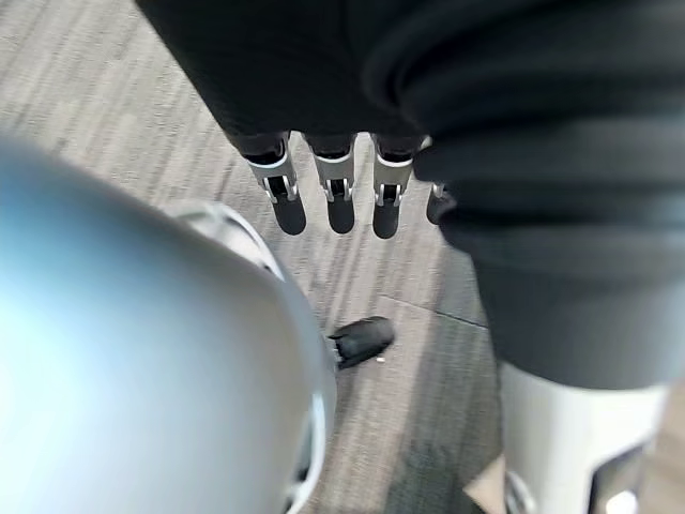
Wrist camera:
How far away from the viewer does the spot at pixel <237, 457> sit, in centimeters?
Around 10.5 cm.
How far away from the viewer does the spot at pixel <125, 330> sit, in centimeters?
Around 8.1 cm.
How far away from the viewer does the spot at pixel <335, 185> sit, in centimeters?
Around 17.5 cm.
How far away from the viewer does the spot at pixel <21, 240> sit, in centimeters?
Around 7.0 cm.
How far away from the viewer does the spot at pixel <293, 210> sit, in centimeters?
Around 17.0 cm.
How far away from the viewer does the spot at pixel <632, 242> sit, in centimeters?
Around 4.5 cm.
